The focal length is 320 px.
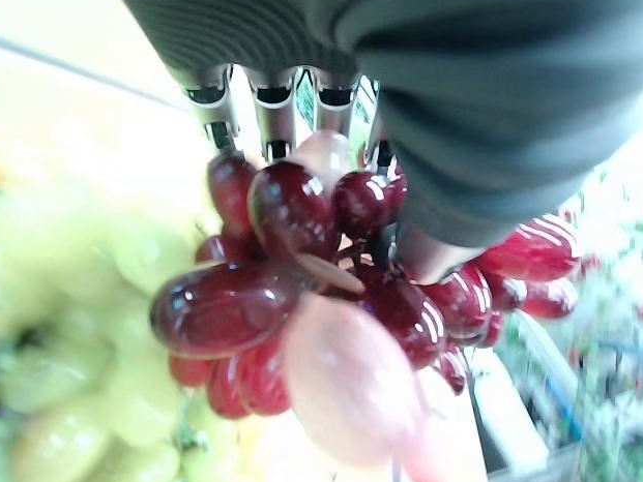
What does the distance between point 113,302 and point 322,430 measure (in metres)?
0.111

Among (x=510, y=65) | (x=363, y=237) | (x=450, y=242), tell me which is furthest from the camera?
(x=363, y=237)

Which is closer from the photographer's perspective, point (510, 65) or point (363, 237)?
point (510, 65)

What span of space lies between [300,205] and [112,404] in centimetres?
11.7

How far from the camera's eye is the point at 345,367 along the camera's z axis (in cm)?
8.0

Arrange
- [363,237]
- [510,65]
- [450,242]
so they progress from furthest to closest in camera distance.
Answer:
[363,237] > [450,242] > [510,65]

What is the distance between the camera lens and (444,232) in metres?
0.076

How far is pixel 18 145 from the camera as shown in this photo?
0.734ft

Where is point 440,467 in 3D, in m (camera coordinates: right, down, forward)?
(0.037, 0.071, 0.098)

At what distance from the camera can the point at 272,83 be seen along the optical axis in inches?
4.81

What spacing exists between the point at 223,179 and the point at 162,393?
0.316 feet

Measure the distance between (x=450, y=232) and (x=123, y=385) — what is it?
0.143 m

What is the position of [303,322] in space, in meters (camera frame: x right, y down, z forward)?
(-0.005, 0.023, 0.092)

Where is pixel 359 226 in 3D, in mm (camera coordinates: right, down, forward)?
(14, -5, 114)

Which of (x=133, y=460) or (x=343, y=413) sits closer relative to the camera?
(x=343, y=413)

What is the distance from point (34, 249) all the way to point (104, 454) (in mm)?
89

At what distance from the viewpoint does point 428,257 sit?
89 mm

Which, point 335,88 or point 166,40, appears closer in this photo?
point 166,40

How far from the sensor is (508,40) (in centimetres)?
4.3

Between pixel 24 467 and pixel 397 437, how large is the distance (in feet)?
0.439

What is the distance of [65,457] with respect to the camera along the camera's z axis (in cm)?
11.9

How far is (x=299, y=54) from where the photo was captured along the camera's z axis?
0.081 metres

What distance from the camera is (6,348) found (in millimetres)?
125
